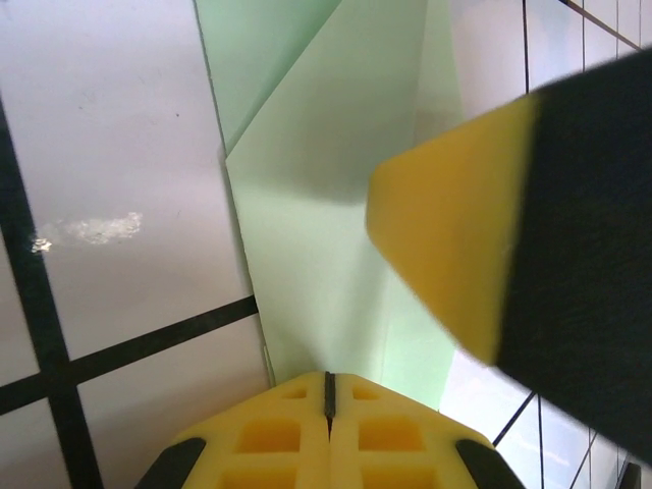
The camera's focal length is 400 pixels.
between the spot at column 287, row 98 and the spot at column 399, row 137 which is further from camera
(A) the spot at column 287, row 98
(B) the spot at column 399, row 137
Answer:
B
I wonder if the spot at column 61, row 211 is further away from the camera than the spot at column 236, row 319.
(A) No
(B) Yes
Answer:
A
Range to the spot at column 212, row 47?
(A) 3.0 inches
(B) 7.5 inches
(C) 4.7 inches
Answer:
A
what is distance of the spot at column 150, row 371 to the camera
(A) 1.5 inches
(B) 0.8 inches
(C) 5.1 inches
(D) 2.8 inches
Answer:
D
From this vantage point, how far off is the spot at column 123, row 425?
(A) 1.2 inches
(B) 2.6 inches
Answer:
B
